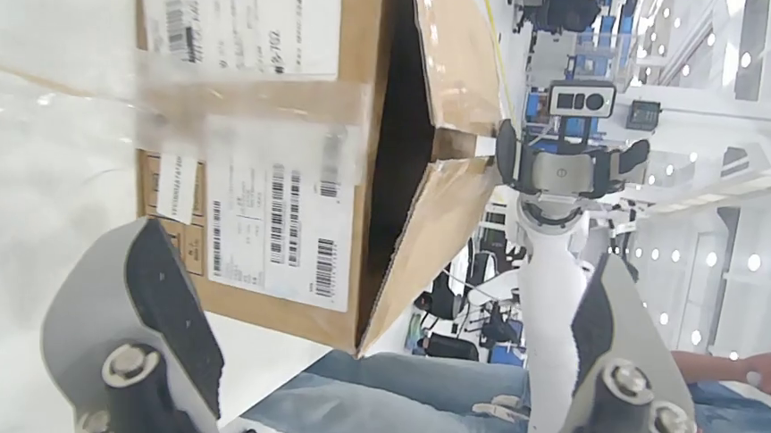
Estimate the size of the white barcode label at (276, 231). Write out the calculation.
Actual size ≈ 9.9 cm
Endpoints: (272, 295), (285, 122)
Apparent size = √((285 - 272)² + (295 - 122)²) = 173 px
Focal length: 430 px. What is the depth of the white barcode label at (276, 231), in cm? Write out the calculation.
Distance from the camera = focal length · actual size / apparent size = 430 · 9.9 / 173 = 24.6 cm
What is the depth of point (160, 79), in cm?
24.0
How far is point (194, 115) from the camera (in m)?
0.24
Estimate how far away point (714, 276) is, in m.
6.88
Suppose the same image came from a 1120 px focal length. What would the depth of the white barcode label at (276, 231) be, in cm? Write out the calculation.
Distance from the camera = focal length · actual size / apparent size = 1120 · 9.9 / 173 = 64.1 cm
